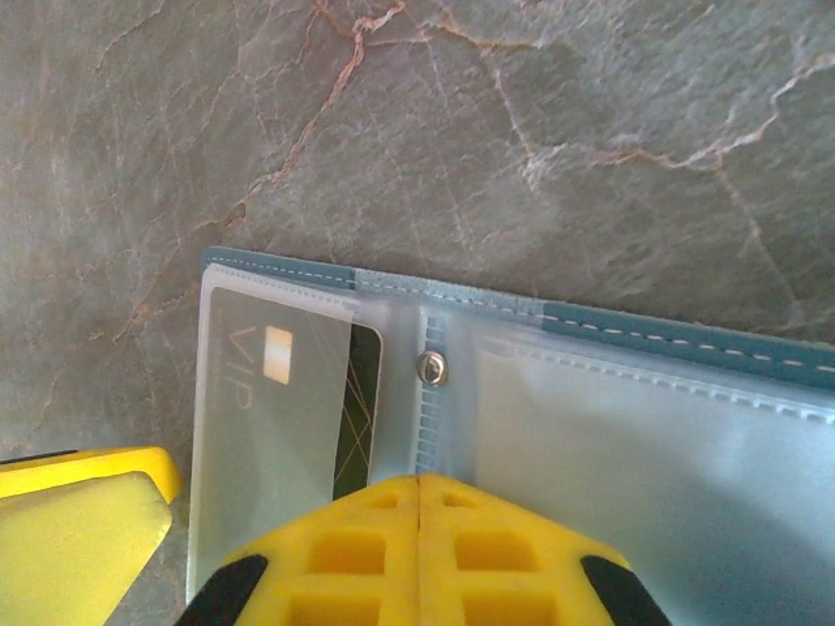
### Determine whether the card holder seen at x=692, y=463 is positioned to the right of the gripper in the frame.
yes

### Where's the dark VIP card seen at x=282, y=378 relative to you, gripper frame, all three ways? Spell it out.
left three centimetres / up one centimetre / forward three centimetres

